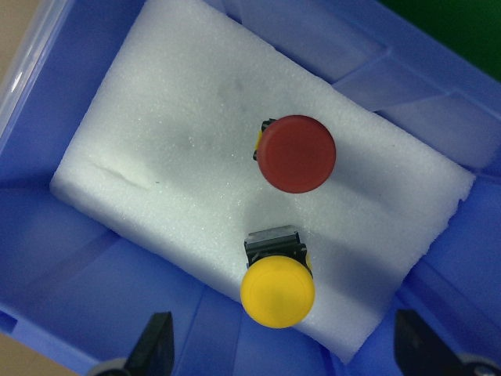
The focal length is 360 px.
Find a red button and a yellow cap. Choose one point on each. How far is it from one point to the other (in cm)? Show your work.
Red button: at (296, 149), depth ~ 17.3 cm
Yellow cap: at (277, 290), depth ~ 18.5 cm
Offset across the image ~ 7.1 cm
Depth offset = 18.5 - 17.3 = 1.2 cm
Total distance = sqrt(offset across the image**2 + depth offset**2) = sqrt(7.1**2 + 1.2**2) = 7.2 cm
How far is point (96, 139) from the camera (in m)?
0.254
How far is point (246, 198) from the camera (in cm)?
25.6
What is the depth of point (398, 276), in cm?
26.2
